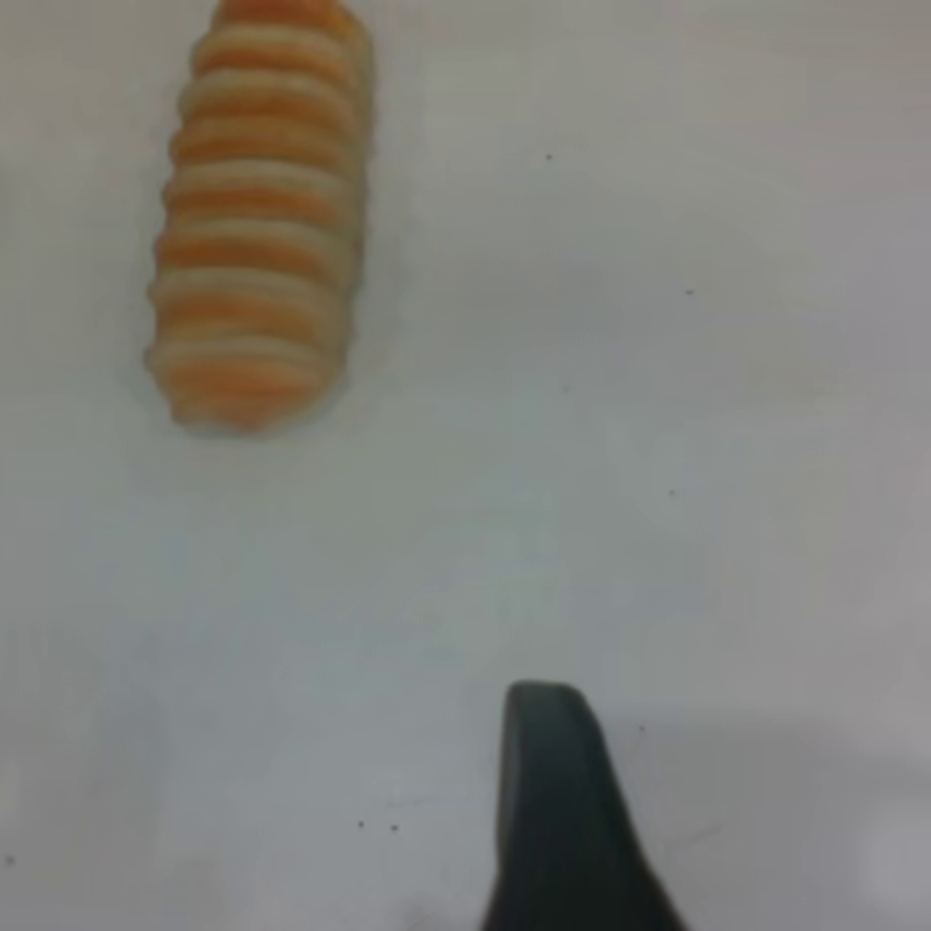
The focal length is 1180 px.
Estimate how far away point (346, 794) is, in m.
0.353
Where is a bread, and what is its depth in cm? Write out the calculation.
Location: (264, 214)
Edge pixels: (163, 202), (363, 224)
Apparent size = sqrt((363 - 163)^2 + (224 - 202)^2) = 201 px
Real size: about 6.4 cm
Depth = focal length * real size / apparent size = 1180 * 6.4 / 201 = 37.6 cm
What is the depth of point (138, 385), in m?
0.394
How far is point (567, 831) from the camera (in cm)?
9.5
